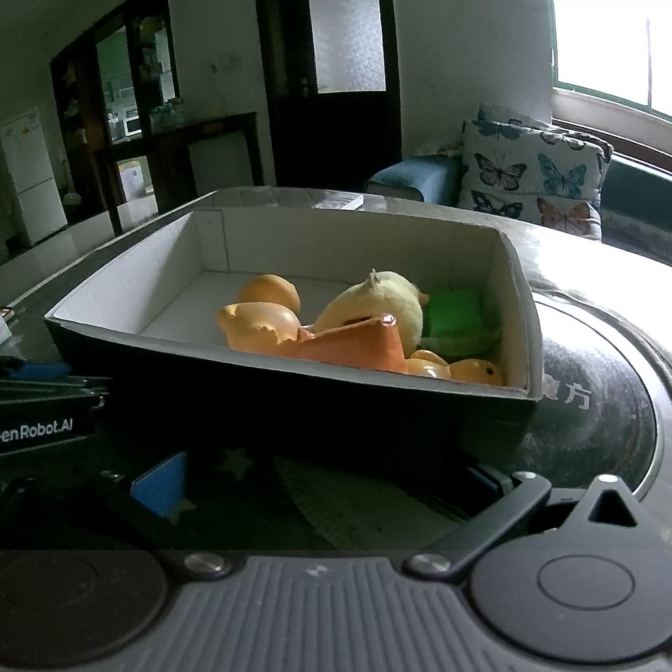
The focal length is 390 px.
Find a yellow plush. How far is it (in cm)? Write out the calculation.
Location: (384, 300)
Endpoints: (336, 296), (423, 320)
Size in the image = √((423 − 336)² + (320 − 296)²) = 90 px
Actual size ≈ 5.3 cm
Depth = focal length × actual size ÷ size in the image = 390 × 5.3 ÷ 90 = 23.0 cm
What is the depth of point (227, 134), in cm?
217.3
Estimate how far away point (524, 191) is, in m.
1.216
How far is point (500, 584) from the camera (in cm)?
4.7
